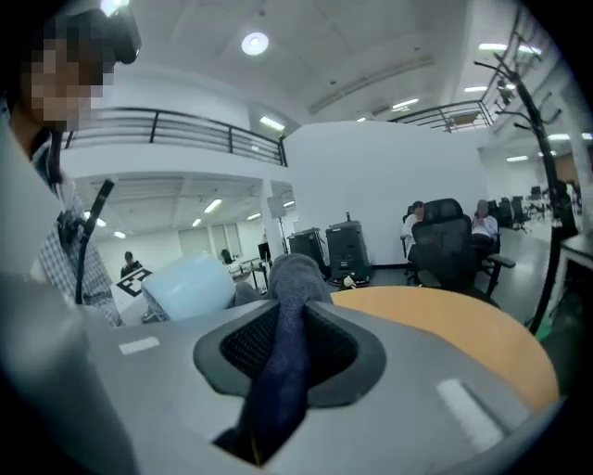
Question: Estimate the distance from the camera to pixel (382, 277). Use metres. Return JSON.
Answer: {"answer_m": 2.01}

Question: How much distance separates the camera from pixel (237, 161) (metres)? Return JSON.
Answer: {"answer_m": 2.28}

Question: Which one's nearer, pixel (249, 276) or pixel (184, 198)? Return JSON.
Answer: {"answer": "pixel (249, 276)"}

